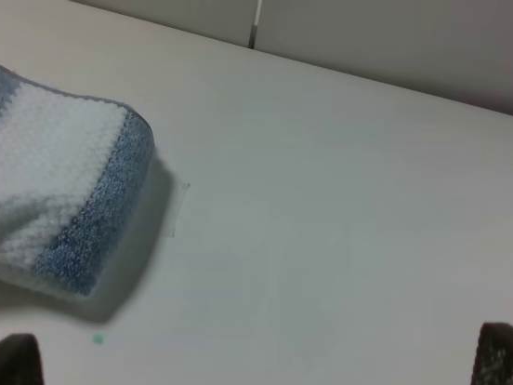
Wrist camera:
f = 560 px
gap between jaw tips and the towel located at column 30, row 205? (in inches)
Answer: Right now, the towel is 12.0 inches from the gripper tips.
